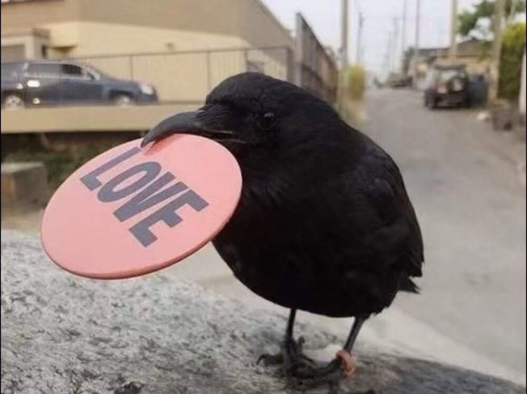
Query: Depth reading at the pink oval sign at [140, 207]?
Result: 70.0 centimetres
Query: How far away from the viewer does the black crow at [307, 209] sit?
Result: 81.2 centimetres
Query: What's the as-the-crow-flies distance from the black crow at [307, 209] to the pink oval sign at [140, 207]?
Result: 15.9 centimetres
Query: Camera-to-spot at pixel [303, 283] range?
Result: 85.3 centimetres
Query: Where along the depth axis is the spot at pixel [76, 18], counting from the camera?
Result: 86.8 centimetres
Query: What depth does the camera see the spot at pixel [93, 183] at?
Result: 72.4 centimetres
Query: How long would a straight line from the spot at pixel [303, 283] to the spot at pixel [137, 163] be?
Result: 19.0 centimetres
